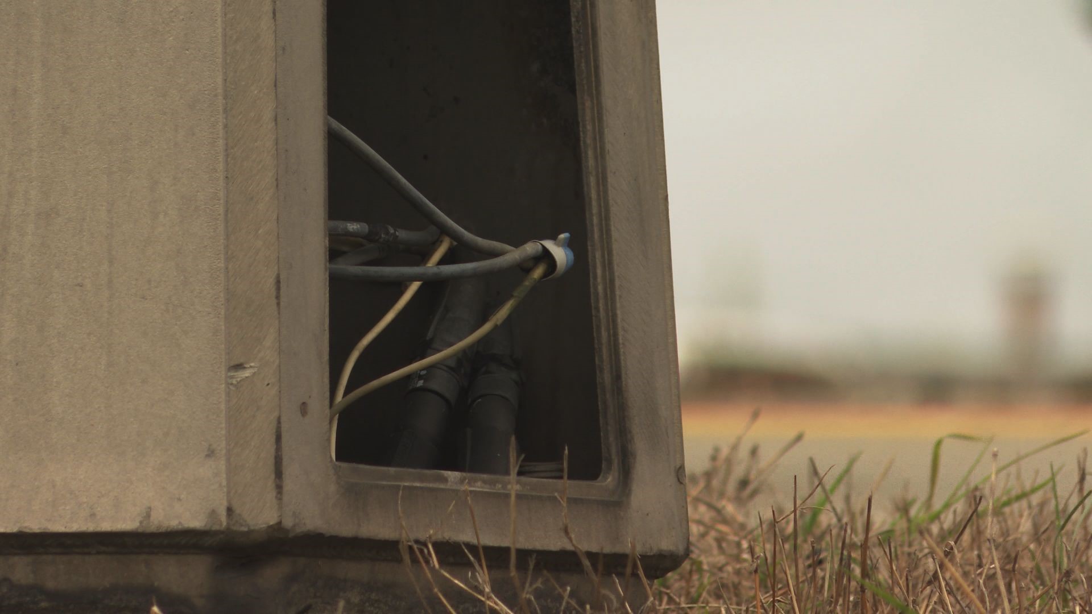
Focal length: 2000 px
<question>The beige cable seen at x=454, y=348 is how far from the camera in centimeters? Roughly is fine.</question>
<answer>about 99 centimetres</answer>
<question>What's the straight distance from the black cable connector seen at x=439, y=378 over to the black cable seen at x=439, y=270 in centimeters? Roughly is fine.</question>
<answer>about 10 centimetres</answer>
<question>What's the as-the-crow-flies distance from point x=410, y=106 to the beige cable seen at x=454, y=348 in centimeters? Roughly is fine.</question>
<answer>about 23 centimetres</answer>
<question>As seen in the photo, which lies farther from the camera: the black cable seen at x=439, y=270 or point x=101, y=468?</question>
<answer>the black cable seen at x=439, y=270</answer>
<question>What's the depth to the black cable connector seen at x=439, y=378 in centimeters? Roughly is fine.</question>
<answer>about 106 centimetres</answer>
<question>Find the distance between point x=106, y=15 and the camera. Measure in centimeters. Roughly is fine.</question>
<answer>about 87 centimetres</answer>
<question>From where this photo was taken, how far away is point x=410, y=106 in centimeters? Roughly is fine.</question>
<answer>about 117 centimetres</answer>
<question>What is the depth value of point x=495, y=498 in centimeters? Roughly is fine.</question>
<answer>about 94 centimetres</answer>
